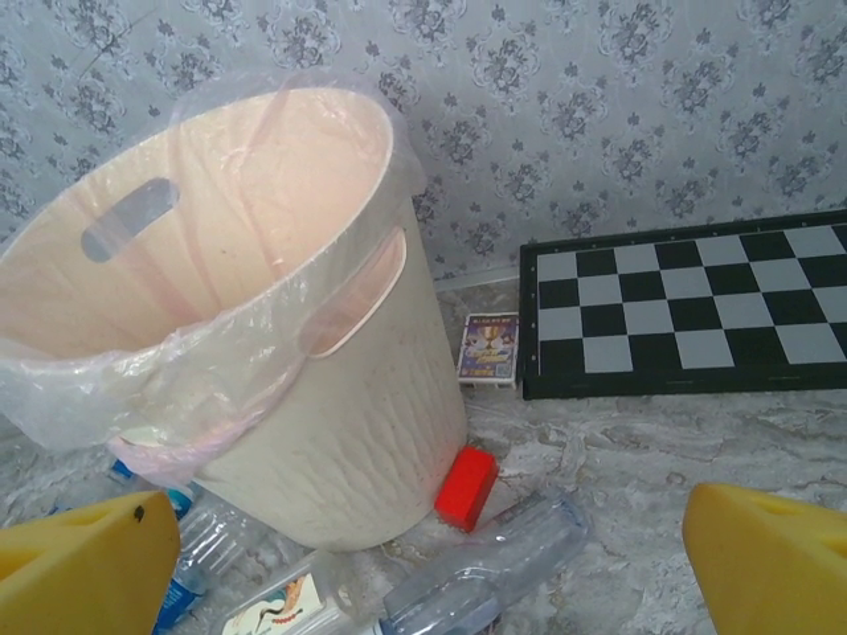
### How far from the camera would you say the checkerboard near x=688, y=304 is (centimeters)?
Around 47.5 centimeters

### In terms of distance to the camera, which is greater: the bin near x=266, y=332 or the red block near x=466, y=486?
The red block

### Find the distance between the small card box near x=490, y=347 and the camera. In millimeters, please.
Around 533 millimeters

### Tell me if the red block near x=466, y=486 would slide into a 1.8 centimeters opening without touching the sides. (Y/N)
N

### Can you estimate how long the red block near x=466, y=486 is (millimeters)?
Around 66 millimeters

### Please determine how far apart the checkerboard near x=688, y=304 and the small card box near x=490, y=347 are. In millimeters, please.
Around 190 millimeters

